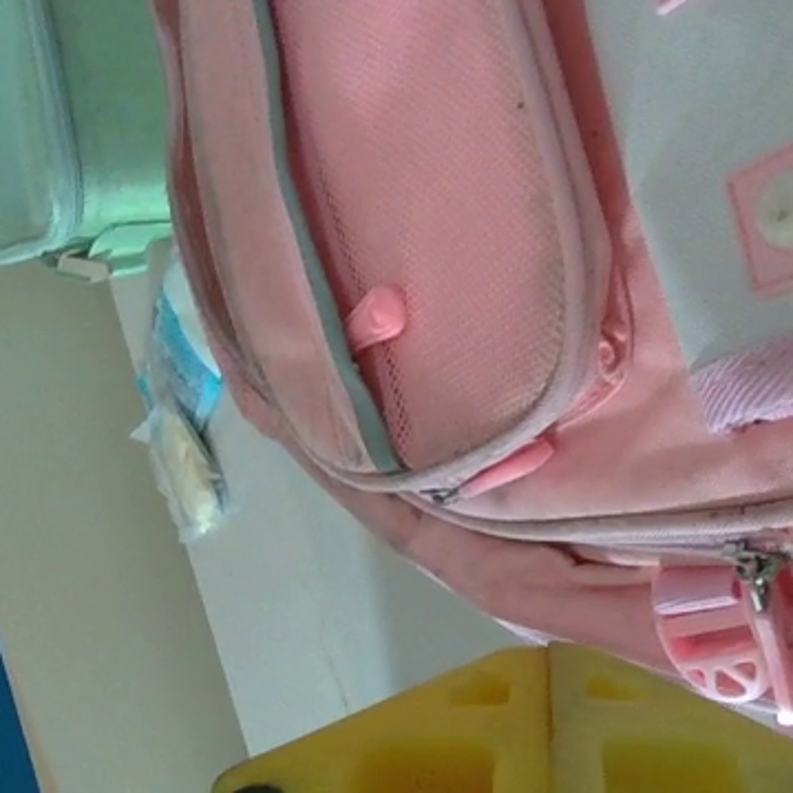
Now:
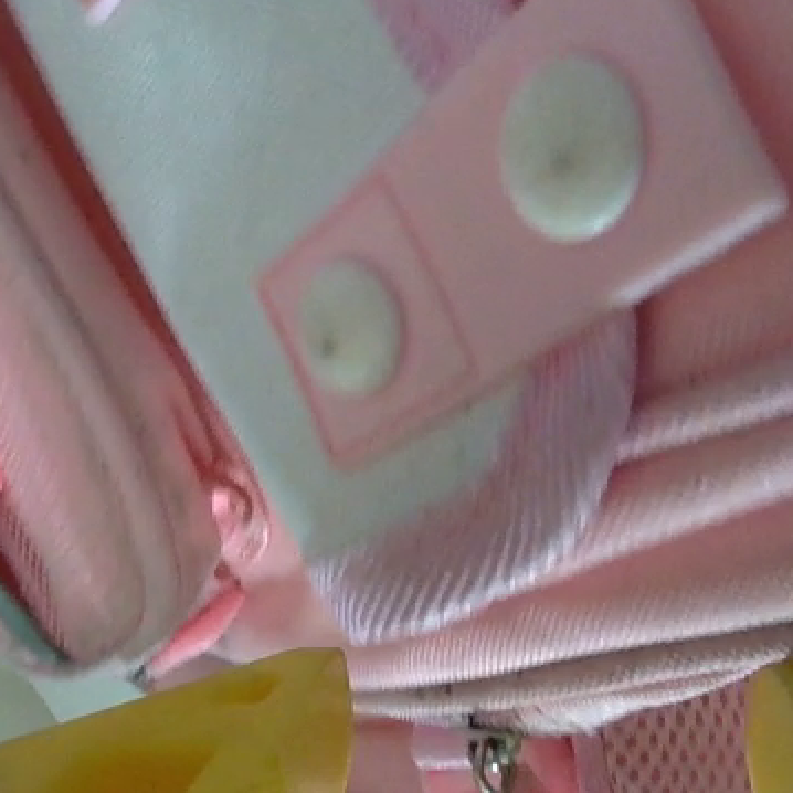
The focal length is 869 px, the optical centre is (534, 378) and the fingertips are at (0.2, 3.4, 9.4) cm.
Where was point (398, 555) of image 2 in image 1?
[790, 350]
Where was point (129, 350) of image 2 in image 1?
[595, 225]
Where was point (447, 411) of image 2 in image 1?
out of view
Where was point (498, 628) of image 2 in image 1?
out of view
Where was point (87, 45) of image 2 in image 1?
[650, 26]
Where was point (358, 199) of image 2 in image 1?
out of view
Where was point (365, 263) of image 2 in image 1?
out of view
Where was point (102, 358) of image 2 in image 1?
[581, 223]
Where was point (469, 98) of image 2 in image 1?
out of view
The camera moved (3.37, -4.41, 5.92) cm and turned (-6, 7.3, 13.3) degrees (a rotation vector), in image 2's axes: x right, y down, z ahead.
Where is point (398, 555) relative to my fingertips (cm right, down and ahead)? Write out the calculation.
Match in image 1: (790, 350)
Lens distortion: small
Corrected for the turn = (790, 350) rotated by (6, -7.3, -13.3) degrees = (653, 216)
Shift in y = 216 - 555 = -339 px
Pixels from centre = 216 - 378 = -162 px
Depth = (focal length * move down - pixels from centre * move ahead) / shift = (869 * (-4.41) - (-162) * 5.92) / (-339) = (-3832.29 - (-959.04)) / (-339) = -2873.25 / (-339) = 8.5 cm
Right of the camera = (x - centre x) * depth / focal length = (398 - 534) * 8.5 / 869 = -1.3 cm
Down from the camera = (y - centre y) * depth / focal length = (555 - 378) * 8.5 / 869 = 1.7 cm
Offset = (right, down, depth) - fingertips = (-1.3, 1.7, 8.5) - (0.2, 3.4, 9.4) = (-1.5, -1.7, -0.9) cm
Between the fingers? no
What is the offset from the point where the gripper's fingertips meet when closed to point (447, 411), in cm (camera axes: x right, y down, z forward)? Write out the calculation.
Match in image 1: out of view, so can't triangulate
Estimated depth ~ 9.0 cm
Right of the camera = (x - centre x) * depth / focal length = (447 - 534) * 9.0 / 869 = -0.9 cm
Down from the camera = (y - centre y) * depth / focal length = (411 - 378) * 9.0 / 869 = 0.3 cm
Offset = (right, down, depth) - fingertips = (-0.9, 0.3, 9.0) - (0.2, 3.4, 9.4) = (-1.1, -3.1, -0.4) cm
Between the fingers? no
